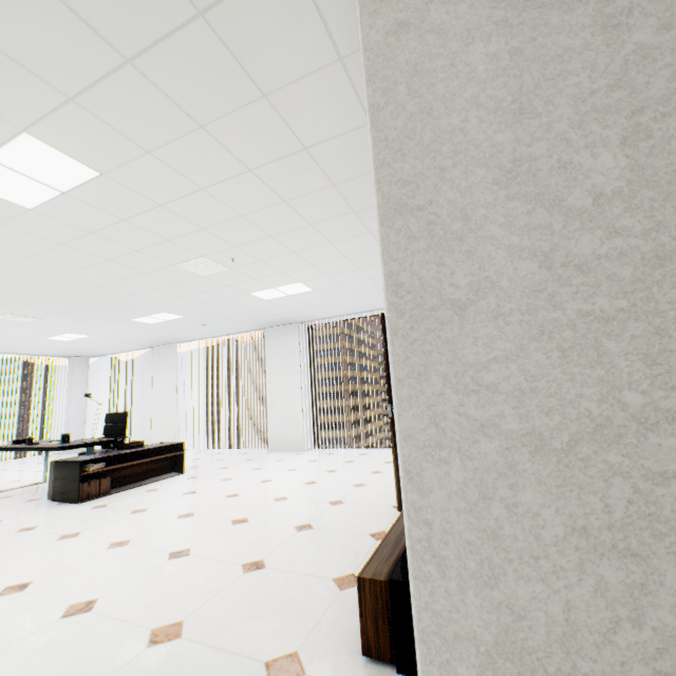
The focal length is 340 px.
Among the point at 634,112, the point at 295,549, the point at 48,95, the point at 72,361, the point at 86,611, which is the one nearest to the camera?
the point at 634,112

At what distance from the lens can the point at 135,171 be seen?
2.61m

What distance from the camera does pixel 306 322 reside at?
8.24 meters

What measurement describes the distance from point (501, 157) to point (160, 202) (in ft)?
9.99

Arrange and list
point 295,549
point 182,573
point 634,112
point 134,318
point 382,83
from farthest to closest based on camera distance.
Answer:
point 134,318
point 295,549
point 182,573
point 382,83
point 634,112

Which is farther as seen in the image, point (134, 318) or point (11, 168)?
point (134, 318)

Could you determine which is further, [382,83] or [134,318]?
[134,318]

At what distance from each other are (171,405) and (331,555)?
834cm

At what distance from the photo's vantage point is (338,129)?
233cm

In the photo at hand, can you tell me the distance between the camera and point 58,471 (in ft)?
15.7

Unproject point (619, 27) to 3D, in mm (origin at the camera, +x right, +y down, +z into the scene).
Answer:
(654, -721, 786)

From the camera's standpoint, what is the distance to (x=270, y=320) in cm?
778

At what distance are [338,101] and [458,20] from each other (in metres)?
1.34

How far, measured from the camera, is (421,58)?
3.22 ft

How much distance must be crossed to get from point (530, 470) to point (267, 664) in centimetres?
164

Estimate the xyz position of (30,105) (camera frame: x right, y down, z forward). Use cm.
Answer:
(-181, -137, 199)

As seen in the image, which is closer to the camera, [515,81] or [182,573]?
[515,81]

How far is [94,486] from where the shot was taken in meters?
4.77

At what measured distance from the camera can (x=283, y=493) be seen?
4367 mm

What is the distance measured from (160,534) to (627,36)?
14.1 feet

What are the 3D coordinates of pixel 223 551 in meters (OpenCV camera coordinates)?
(-0.94, 1.76, 2.78)

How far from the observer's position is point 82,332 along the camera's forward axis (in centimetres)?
768

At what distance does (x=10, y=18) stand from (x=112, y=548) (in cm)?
366
